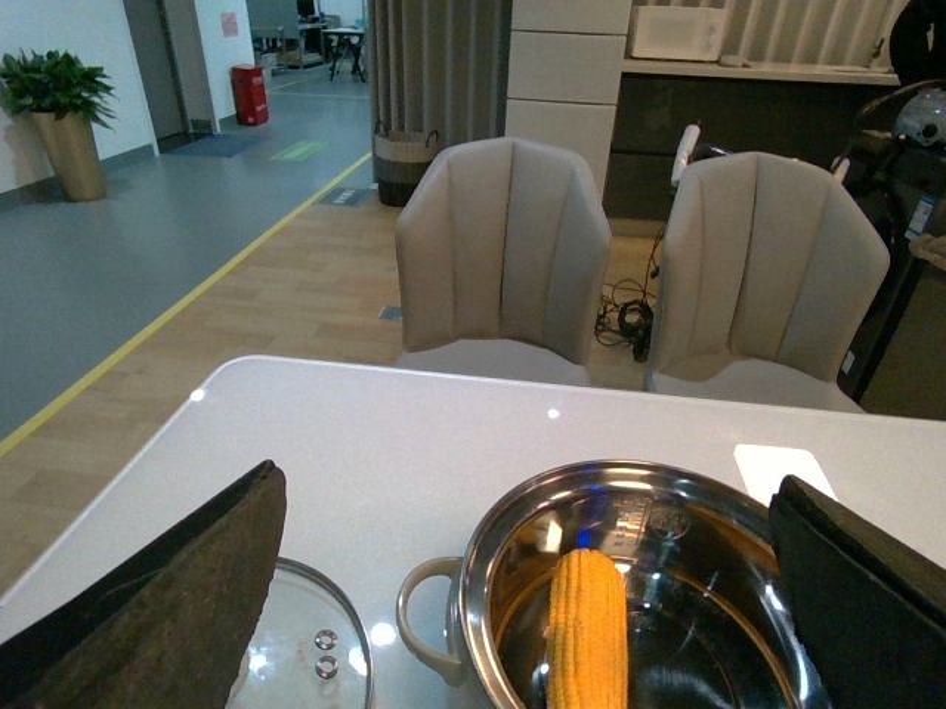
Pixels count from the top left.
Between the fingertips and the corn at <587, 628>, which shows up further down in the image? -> The corn at <587, 628> is further down in the image.
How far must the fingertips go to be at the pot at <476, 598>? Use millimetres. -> My estimate: 269 mm.
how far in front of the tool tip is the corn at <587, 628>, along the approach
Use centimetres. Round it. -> Approximately 15 cm.
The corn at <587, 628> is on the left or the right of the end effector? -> Right.
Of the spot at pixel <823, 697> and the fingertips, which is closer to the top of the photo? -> The fingertips are closer to the top edge than the spot at pixel <823, 697>.
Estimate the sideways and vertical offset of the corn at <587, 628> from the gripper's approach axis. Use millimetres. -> It's 61 mm to the right and 246 mm down.
